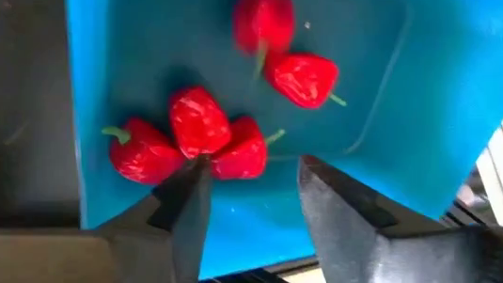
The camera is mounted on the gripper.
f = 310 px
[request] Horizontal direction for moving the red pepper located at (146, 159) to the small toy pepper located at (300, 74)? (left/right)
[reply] right
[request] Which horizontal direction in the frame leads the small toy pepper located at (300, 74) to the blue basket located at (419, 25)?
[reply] right
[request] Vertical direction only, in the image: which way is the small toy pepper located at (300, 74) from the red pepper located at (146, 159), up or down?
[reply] up
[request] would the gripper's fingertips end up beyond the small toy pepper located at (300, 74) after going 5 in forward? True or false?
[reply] true
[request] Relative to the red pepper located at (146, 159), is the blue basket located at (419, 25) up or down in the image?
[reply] up
